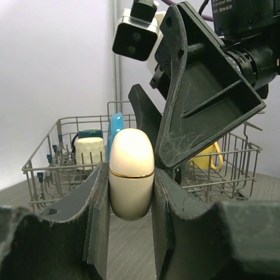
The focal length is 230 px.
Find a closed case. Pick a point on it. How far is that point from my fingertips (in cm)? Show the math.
Where the fingertips would meet: pixel (131, 169), depth ~ 14.9 cm
Closed case: pixel (131, 172), depth ~ 10.5 cm
Ahead = object depth - fingertip depth = 10.5 - 14.9 = -4.4 cm
Right of the fingertips ~ 0.1 cm
Down from the fingertips ~ -0.4 cm
Total distance = sqrt(ahead**2 + right**2 + down**2) = sqrt((-4.4)**2 + 0.1**2 + (-0.4)**2) = 4.4 cm
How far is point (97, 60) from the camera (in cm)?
91.0
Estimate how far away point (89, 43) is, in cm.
86.1
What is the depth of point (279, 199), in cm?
59.6
